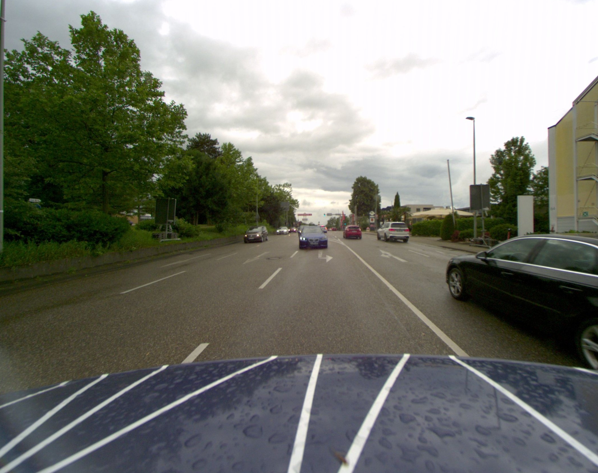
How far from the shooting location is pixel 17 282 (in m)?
8.29

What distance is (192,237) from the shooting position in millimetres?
19562

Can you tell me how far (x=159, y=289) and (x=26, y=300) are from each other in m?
3.11

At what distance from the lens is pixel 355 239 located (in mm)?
27393

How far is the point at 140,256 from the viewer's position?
13.4 metres

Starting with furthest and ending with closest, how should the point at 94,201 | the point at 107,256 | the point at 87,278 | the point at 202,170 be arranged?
the point at 94,201 > the point at 202,170 > the point at 107,256 > the point at 87,278

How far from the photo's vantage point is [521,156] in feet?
89.2

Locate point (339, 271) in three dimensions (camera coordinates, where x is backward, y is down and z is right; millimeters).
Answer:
(-8990, 1232, 1483)

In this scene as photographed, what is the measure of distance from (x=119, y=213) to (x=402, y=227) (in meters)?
31.1

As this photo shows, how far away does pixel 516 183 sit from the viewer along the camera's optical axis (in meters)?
26.9

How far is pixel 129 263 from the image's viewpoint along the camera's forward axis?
12.5 metres

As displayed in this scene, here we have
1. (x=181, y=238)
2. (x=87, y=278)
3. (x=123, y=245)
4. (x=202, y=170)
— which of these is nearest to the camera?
(x=87, y=278)

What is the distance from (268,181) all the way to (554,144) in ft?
119

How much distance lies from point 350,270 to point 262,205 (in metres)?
37.5

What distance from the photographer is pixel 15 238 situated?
348 inches

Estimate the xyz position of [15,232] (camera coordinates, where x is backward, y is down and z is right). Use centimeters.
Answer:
(-989, -17, -979)

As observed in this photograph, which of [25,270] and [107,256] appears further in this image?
[107,256]

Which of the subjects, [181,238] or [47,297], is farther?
[181,238]

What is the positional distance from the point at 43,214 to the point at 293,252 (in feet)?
34.4

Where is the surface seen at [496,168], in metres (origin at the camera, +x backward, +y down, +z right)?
(-29.85, -8.47, 24.87)

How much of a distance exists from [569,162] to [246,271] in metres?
29.9

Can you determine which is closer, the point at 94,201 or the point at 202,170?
the point at 202,170

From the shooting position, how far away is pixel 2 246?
8491 millimetres
